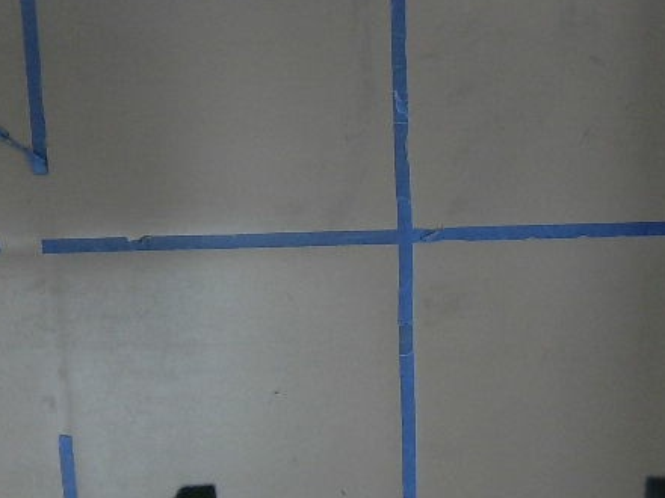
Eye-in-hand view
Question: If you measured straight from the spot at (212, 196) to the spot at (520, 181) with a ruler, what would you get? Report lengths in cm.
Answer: 21.1

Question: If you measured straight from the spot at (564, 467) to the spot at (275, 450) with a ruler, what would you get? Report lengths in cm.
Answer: 20.9

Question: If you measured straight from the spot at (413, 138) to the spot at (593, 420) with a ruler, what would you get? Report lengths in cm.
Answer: 23.9

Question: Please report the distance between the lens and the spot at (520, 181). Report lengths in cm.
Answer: 47.2

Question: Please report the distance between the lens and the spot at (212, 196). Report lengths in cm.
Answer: 48.7

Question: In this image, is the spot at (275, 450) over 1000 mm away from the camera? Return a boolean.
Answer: false

